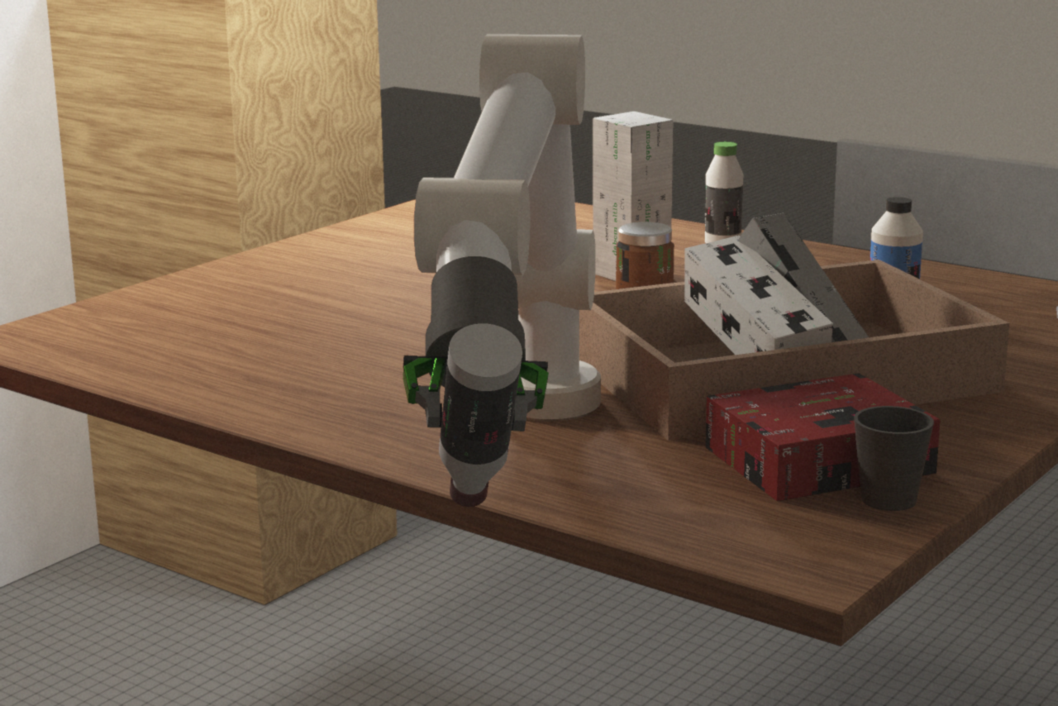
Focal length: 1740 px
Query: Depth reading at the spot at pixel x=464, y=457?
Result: Roughly 130 cm.
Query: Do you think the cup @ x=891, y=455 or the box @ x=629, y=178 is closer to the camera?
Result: Closer: the cup
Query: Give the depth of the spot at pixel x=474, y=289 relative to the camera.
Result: Somewhere near 136 cm.
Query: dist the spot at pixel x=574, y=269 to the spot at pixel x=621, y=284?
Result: Looks like 35 cm.
